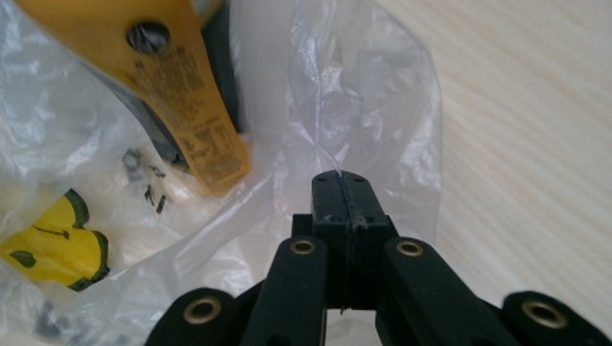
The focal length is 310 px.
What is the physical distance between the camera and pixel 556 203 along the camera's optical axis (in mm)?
182

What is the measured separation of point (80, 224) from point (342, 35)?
207mm

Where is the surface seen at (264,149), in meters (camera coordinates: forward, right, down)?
(0.194, -0.025, -0.015)

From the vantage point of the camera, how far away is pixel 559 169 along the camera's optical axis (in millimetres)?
191

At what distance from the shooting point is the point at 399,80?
216mm

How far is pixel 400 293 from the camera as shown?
0.202ft

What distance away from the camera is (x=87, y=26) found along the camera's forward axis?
0.250 ft

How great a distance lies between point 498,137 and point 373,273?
0.555 feet

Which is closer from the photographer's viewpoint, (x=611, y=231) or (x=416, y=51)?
(x=611, y=231)

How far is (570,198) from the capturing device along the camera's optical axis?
18.3 centimetres

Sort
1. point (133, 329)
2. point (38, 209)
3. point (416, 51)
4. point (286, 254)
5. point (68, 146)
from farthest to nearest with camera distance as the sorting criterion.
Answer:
point (416, 51)
point (68, 146)
point (38, 209)
point (133, 329)
point (286, 254)

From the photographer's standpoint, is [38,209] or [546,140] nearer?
[38,209]

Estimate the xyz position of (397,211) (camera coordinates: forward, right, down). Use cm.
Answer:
(18.1, 5.3, 2.2)

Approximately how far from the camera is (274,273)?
63 mm

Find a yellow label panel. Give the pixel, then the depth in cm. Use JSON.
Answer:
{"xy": [197, 117], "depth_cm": 12.1}

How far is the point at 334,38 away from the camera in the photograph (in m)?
0.23

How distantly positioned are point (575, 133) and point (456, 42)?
0.10 meters
